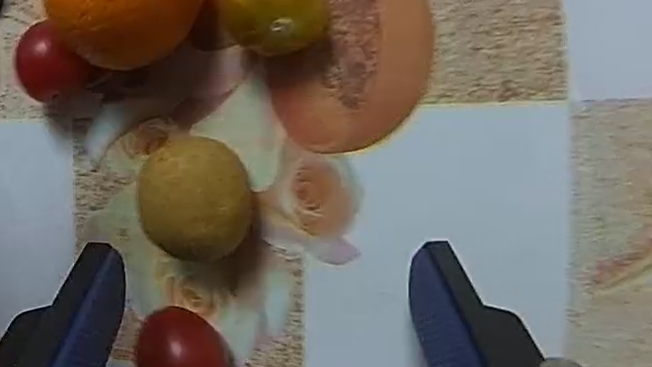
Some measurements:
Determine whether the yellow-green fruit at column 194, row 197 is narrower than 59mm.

yes

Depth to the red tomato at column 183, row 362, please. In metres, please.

0.128m

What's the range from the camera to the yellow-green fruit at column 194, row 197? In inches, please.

5.0in

